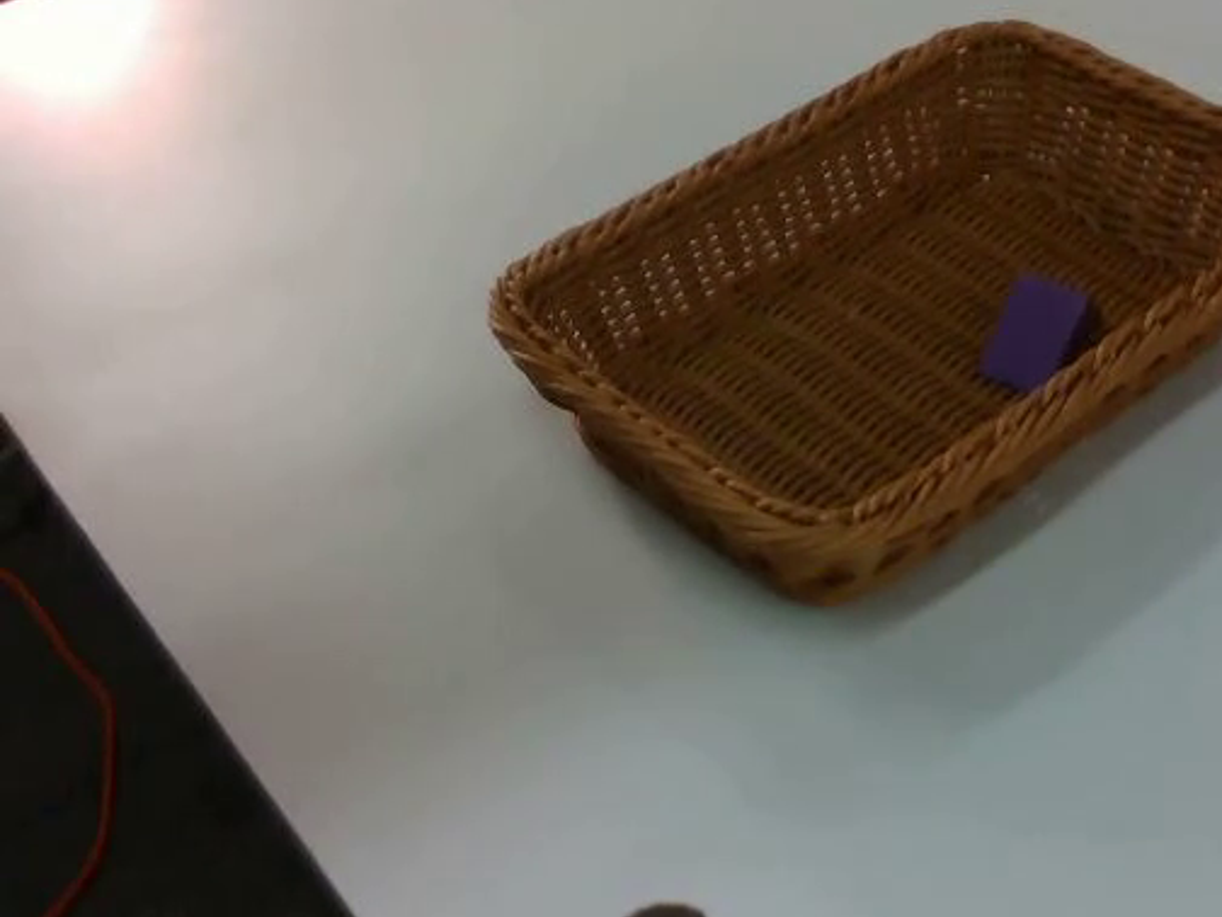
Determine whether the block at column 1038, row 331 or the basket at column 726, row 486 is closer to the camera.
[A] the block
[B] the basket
B
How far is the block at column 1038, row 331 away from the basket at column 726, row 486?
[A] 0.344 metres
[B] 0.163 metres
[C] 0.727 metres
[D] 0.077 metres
B
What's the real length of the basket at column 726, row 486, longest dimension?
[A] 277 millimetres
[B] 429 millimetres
A
